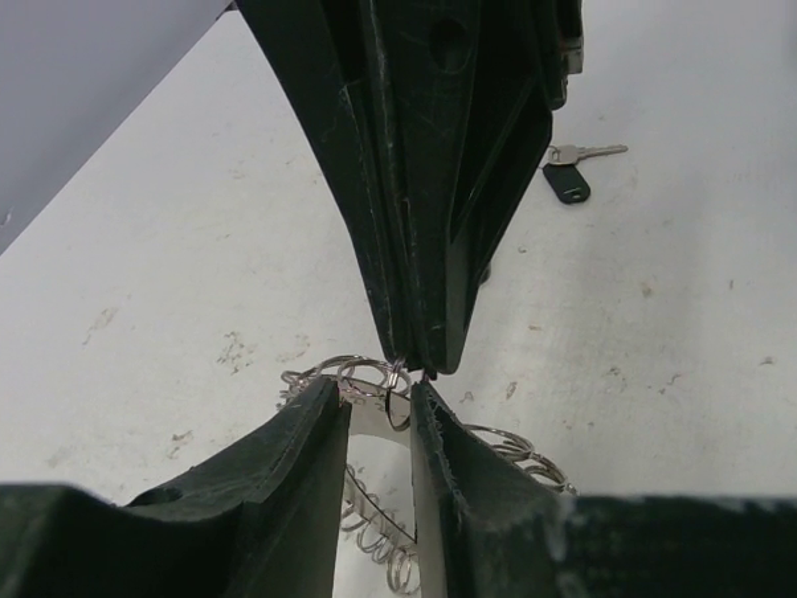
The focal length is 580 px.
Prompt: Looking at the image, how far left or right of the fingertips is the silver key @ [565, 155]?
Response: right: 0.125 m

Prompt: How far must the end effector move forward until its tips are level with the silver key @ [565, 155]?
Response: 0.269 m

